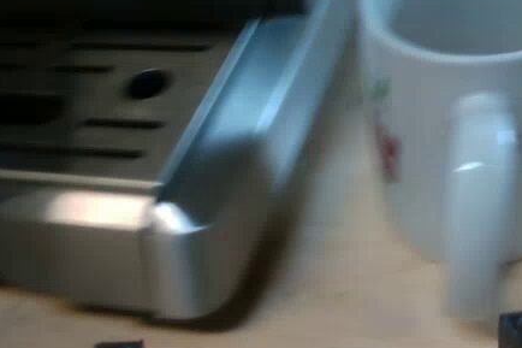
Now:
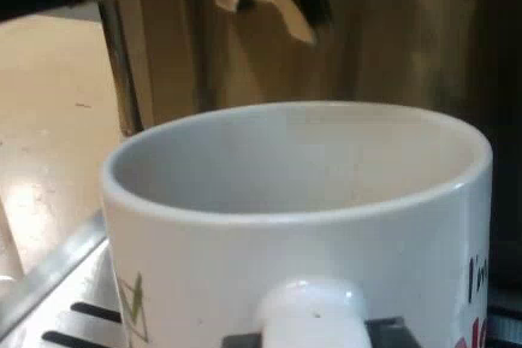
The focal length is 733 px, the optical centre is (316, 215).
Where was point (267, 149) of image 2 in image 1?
out of view
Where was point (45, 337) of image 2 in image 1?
out of view
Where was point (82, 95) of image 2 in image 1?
out of view
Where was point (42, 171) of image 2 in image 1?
out of view
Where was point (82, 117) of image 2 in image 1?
out of view
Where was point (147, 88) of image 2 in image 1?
out of view
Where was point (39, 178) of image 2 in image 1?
out of view
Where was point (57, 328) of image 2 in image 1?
out of view
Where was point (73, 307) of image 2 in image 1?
out of view
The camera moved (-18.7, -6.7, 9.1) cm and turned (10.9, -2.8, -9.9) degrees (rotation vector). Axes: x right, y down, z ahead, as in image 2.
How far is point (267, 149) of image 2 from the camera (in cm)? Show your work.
Same point in image 1: out of view, so can't triangulate
Depth ≈ 18.9 cm
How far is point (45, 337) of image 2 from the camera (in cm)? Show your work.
Same point in image 1: out of view, so can't triangulate
Depth ≈ 25.9 cm
